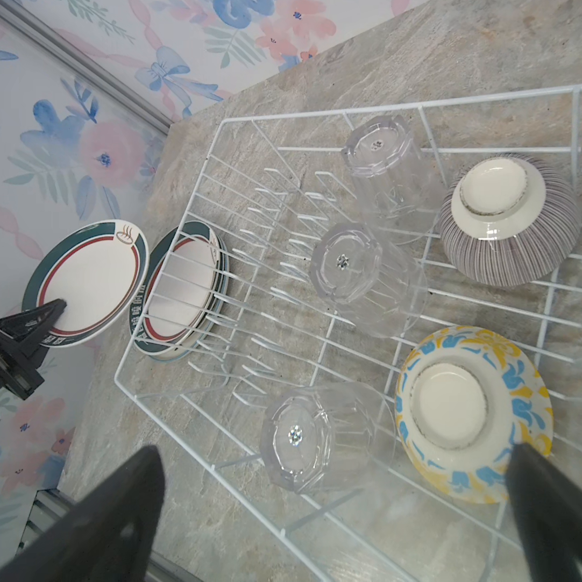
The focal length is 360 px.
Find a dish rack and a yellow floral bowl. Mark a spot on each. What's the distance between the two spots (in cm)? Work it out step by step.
Dish rack: pixel (271, 193), depth ≈ 55.5 cm
Yellow floral bowl: pixel (472, 397), depth ≈ 24.0 cm
Offset in the image plane ≈ 26.1 cm
Depth offset = 55.5 − 24.0 = 31.5 cm
Straight-line distance = √(offset in the image plane² + depth offset²) = √(26.1² + 31.5²) = 40.9 cm
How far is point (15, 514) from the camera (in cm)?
61.0
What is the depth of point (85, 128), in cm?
74.5
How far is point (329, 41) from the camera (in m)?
0.608
